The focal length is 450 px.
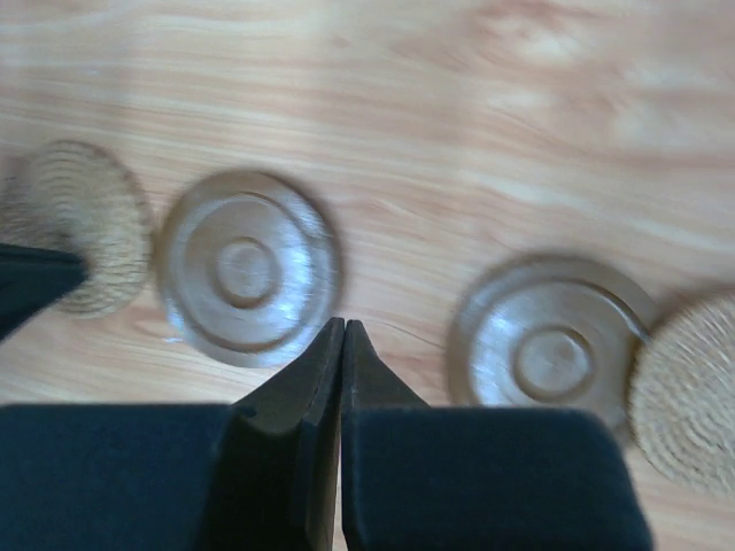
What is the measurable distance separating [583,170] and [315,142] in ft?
0.44

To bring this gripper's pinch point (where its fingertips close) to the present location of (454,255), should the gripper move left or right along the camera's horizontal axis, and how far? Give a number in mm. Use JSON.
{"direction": "right", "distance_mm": 53}

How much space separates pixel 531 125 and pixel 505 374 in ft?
0.41

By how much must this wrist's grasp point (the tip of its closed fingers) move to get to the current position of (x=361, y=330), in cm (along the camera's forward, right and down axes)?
(-1.5, 0.6, -0.2)

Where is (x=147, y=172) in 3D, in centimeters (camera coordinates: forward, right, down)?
(25.7, -12.6, -5.8)

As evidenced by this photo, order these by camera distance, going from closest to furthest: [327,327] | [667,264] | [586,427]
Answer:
[586,427]
[327,327]
[667,264]

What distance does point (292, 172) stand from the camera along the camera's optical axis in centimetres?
24.1

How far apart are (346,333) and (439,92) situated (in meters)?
0.15

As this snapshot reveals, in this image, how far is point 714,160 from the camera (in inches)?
7.96

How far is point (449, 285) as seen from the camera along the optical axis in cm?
23.5

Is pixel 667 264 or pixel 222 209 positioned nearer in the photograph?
pixel 667 264

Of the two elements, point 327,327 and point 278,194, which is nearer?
point 327,327

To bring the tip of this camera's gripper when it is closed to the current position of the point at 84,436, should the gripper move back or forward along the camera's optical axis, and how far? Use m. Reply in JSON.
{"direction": "back", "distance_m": 0.117}

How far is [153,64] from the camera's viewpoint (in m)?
0.25

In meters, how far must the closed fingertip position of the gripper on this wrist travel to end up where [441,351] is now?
0.11

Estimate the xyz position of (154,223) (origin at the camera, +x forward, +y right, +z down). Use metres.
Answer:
(0.261, -0.123, -0.029)

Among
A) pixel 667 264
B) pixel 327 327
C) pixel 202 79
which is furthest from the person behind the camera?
pixel 202 79

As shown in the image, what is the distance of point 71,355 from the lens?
0.29 m

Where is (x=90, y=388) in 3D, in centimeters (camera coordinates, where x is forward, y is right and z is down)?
(29.0, -18.0, 7.6)

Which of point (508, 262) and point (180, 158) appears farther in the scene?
point (180, 158)

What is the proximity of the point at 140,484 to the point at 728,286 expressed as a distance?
0.854ft

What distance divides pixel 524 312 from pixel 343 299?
9.4cm

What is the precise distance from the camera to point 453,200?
22.8cm

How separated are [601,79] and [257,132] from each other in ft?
0.56

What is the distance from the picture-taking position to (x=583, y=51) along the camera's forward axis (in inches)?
8.08

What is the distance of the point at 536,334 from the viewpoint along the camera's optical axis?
0.22 m

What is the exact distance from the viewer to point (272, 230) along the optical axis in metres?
0.24
